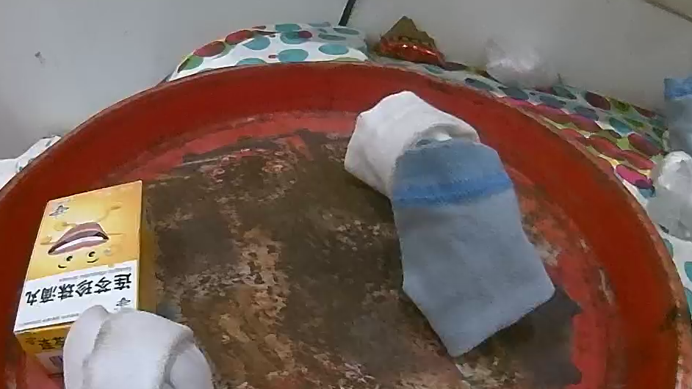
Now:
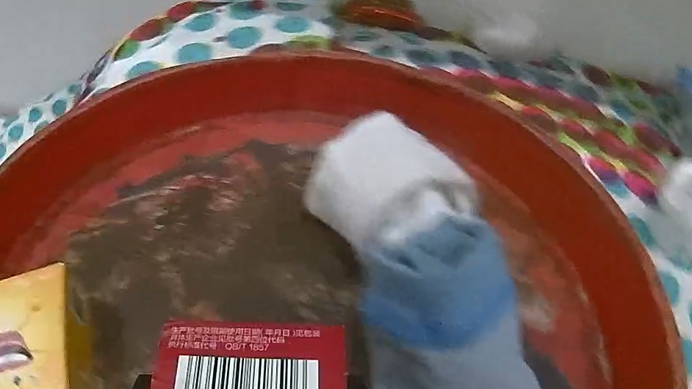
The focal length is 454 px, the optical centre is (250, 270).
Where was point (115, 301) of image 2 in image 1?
[179, 228]
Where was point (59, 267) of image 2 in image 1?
[138, 184]
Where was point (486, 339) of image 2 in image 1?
[494, 202]
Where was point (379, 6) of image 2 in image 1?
[407, 42]
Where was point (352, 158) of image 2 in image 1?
[383, 117]
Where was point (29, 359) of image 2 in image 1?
[104, 239]
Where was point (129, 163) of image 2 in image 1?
[194, 140]
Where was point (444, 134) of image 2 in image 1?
hidden
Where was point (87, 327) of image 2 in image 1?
[153, 240]
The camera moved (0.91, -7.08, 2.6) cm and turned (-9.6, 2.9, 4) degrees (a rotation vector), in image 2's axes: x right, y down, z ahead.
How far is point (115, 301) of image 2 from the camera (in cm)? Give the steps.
Match in image 1: (179, 228)
Lens distortion: small
With the camera's turn undone = (179, 228) rotated by (9.6, -2.9, -4) degrees = (147, 155)
Disparity in y = 155 - 301 = -146 px
Pixels from centre = 155 - 270 = -115 px
Depth = (focal length * move down - pixels from centre * move ahead) / disparity = (454 * (-7.08) - (-115) * 2.6) / (-146) = (-3214.32 - (-299)) / (-146) = -2915.32 / (-146) = 20.0 cm
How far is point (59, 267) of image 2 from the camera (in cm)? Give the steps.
Match in image 1: (138, 184)
Lens distortion: too large to triangulate
Estimated depth ~ 17.1 cm
